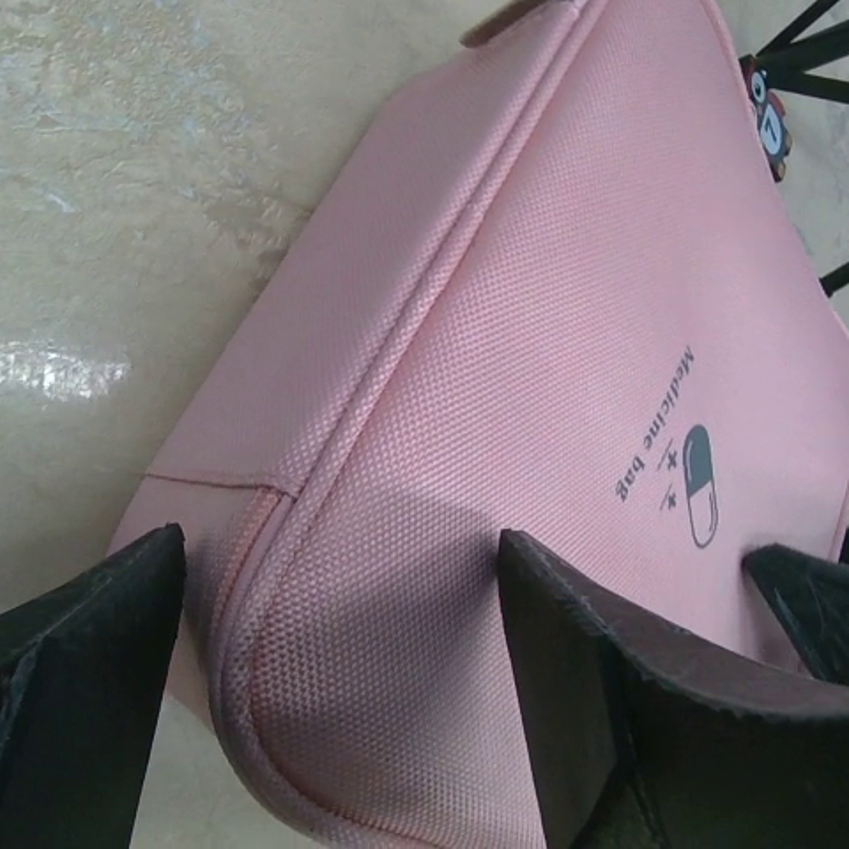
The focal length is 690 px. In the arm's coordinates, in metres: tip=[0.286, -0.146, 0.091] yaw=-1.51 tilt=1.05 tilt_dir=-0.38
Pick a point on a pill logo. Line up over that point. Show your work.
Pill logo: at (697, 446)
Going straight down, the gripper lands at: (339, 544)
Offset right in the image ≈ 0.117 m
Offset up in the image ≈ 0.023 m
Image right, in the arm's axes = (cos(yaw), sin(yaw)) = (cos(-1.51), sin(-1.51)) = (0.061, -0.998)
Image up, in the arm's axes = (-sin(yaw), cos(yaw)) = (0.998, 0.061)
Move = offset right × image right + offset up × image up = 0.117 × (0.061, -0.998) + 0.023 × (0.998, 0.061) = (0.030, -0.115) m
Target = tip + move = (0.286, -0.146) + (0.030, -0.115) = (0.316, -0.261) m
Distance to move = √(0.030² + (-0.115)²) = 0.119 m
Already lined up (within 0.02 m)? 0.119 ≥ 0.02, so no
